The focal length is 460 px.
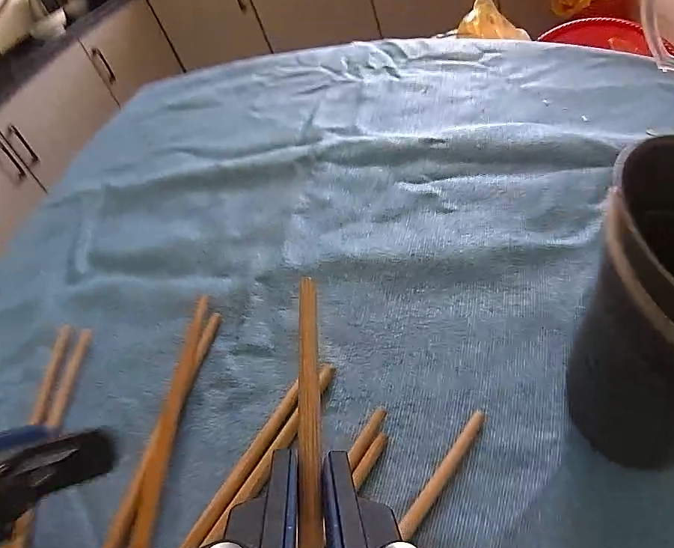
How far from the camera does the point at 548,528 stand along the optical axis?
0.137m

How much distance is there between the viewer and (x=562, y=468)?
0.496ft

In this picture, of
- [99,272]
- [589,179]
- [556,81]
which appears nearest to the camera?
[589,179]

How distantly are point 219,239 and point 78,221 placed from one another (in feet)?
0.525

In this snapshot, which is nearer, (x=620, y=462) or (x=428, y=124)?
(x=620, y=462)

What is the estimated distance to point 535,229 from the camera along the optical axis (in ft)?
0.747

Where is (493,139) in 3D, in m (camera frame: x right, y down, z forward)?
(0.102, -0.090, 0.281)

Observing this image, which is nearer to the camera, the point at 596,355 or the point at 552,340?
the point at 596,355

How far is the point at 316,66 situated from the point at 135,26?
1202 millimetres

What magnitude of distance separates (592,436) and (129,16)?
62.18 inches

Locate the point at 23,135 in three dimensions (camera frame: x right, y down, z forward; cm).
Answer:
(-75.7, -37.8, 91.1)

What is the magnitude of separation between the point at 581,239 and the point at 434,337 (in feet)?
0.324

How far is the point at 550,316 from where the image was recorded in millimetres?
195

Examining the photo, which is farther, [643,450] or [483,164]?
[483,164]

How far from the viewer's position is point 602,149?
0.255m

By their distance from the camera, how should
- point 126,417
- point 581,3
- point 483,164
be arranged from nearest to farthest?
1. point 126,417
2. point 483,164
3. point 581,3

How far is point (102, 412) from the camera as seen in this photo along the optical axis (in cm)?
21.5

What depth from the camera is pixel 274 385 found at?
0.667 feet

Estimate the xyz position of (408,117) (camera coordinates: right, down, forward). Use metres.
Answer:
(0.053, -0.116, 0.321)

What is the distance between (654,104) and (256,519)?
0.390 metres

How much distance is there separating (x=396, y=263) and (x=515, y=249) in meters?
0.062

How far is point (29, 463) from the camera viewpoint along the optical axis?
11.0 cm

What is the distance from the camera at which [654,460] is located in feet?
0.431
